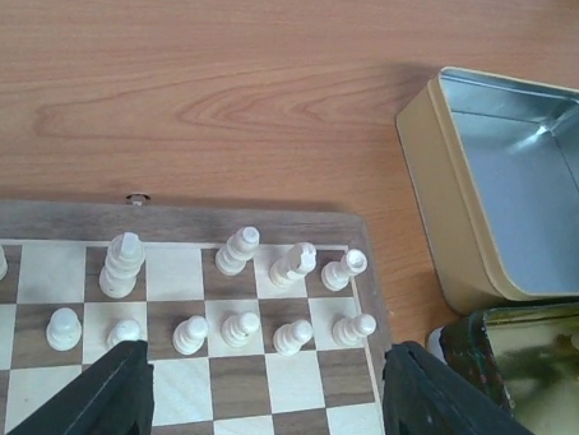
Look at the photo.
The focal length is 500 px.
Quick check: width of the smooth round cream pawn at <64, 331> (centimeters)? 1.5 centimeters
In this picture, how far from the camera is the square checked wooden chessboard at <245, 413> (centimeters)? 24.7 centimeters
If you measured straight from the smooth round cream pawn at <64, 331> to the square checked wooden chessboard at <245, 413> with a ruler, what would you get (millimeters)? 97 millimeters
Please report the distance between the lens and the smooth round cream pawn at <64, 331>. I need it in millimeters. 221 millimeters
